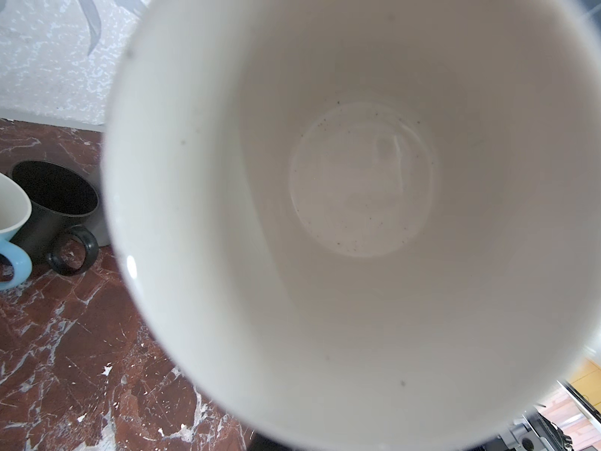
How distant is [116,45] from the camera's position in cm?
52.3

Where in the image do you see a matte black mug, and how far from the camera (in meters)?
(60, 202), 0.361 meters

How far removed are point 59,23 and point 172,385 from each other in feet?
1.822

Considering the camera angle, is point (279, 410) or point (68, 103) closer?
point (279, 410)

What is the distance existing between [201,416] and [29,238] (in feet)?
1.005

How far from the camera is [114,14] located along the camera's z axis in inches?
18.78

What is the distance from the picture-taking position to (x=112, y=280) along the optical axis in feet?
1.362

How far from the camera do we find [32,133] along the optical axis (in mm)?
466

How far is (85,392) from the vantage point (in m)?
0.312

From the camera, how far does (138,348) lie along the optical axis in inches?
15.07

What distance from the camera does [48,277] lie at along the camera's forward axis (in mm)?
355

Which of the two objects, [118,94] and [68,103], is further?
[68,103]

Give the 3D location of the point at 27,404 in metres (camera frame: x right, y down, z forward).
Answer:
(-0.269, 0.166, 0.276)

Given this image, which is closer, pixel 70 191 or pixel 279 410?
pixel 279 410

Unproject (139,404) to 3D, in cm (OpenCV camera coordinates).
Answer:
(-20.4, 21.5, 34.4)

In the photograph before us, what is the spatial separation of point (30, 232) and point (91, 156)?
27.9cm

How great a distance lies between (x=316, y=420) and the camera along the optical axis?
54 mm

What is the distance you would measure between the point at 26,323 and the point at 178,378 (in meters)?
0.189
